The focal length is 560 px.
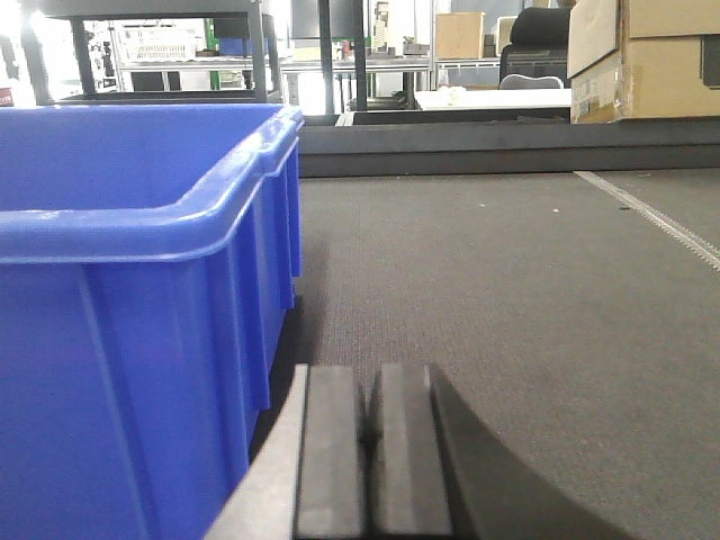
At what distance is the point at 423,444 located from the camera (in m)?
0.086

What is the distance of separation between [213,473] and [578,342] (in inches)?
11.80

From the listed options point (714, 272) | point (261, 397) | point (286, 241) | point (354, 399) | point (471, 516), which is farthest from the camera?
point (714, 272)

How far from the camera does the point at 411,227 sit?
0.699 meters

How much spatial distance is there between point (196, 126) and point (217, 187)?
29.6cm

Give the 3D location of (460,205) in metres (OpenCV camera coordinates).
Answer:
(0.143, -0.062, 0.780)

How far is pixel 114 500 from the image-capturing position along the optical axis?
24.0 cm

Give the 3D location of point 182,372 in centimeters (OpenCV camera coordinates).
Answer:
(-6.9, 4.8, 21.7)

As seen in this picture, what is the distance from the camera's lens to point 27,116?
49.5cm

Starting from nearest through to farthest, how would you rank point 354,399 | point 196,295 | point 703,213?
point 354,399
point 196,295
point 703,213

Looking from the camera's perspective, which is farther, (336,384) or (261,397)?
(261,397)

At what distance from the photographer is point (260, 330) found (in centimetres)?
30.5

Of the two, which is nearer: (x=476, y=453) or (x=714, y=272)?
(x=476, y=453)

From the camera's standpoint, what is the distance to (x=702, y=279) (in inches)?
20.65

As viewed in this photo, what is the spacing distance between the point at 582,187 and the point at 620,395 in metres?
0.533

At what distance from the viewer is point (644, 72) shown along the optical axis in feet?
2.877

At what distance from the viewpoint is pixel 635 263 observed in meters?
0.567

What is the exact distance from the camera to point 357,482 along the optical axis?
0.080 meters

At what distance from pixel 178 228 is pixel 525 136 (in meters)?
0.819

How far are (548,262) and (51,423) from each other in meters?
0.483

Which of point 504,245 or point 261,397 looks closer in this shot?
point 261,397

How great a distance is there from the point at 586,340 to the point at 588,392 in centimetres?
7.1

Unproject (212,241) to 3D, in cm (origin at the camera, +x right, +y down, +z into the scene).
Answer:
(-5.3, -0.3, 19.9)
